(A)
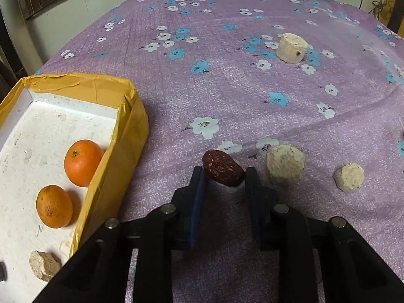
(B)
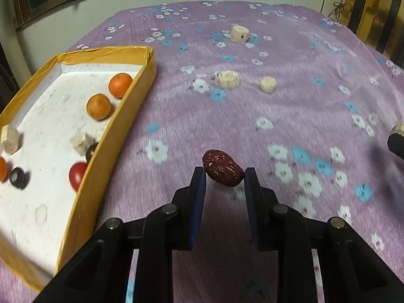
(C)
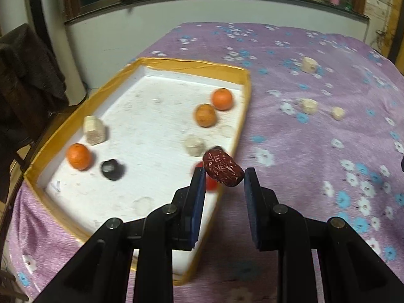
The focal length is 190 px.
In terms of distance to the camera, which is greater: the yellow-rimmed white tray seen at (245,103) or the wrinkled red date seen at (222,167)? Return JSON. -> {"result": "yellow-rimmed white tray"}
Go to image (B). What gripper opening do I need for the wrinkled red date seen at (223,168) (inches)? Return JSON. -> {"result_in": 0.7}
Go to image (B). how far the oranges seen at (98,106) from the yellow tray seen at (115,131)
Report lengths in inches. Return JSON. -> {"result_in": 2.2}
